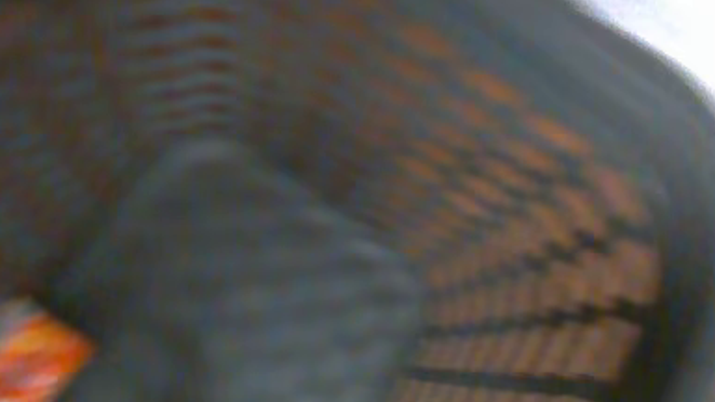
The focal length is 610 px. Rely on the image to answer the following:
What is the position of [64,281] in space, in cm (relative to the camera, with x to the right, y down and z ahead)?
(-19.0, 5.3, 38.7)

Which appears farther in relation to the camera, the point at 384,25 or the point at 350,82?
the point at 350,82

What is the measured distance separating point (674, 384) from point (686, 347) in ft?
0.05

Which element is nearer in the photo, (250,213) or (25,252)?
(25,252)

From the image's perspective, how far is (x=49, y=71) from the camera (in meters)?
0.28

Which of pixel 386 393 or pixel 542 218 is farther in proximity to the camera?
pixel 386 393

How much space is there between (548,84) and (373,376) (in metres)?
0.25

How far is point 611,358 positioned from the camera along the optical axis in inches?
9.75

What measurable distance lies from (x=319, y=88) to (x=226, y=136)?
116 mm

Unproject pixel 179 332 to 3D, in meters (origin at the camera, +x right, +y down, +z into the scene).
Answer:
(-0.120, 0.089, 0.402)

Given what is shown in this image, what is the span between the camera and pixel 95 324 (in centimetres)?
39.1

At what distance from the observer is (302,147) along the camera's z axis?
0.42 metres

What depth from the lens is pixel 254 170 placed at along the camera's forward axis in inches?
17.66

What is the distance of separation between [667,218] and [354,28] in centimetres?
16.5

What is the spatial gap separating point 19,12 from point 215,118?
0.607 ft

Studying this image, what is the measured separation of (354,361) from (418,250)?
9.2cm

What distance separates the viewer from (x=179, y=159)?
17.15 inches

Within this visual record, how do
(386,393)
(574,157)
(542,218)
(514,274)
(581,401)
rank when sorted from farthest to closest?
1. (386,393)
2. (514,274)
3. (542,218)
4. (574,157)
5. (581,401)

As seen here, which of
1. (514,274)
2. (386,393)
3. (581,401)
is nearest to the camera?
(581,401)

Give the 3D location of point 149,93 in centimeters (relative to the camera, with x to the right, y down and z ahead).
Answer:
(-12.5, -6.4, 36.6)

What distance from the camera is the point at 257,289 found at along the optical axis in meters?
0.42

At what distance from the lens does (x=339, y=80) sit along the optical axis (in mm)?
337

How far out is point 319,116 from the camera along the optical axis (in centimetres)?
37.8
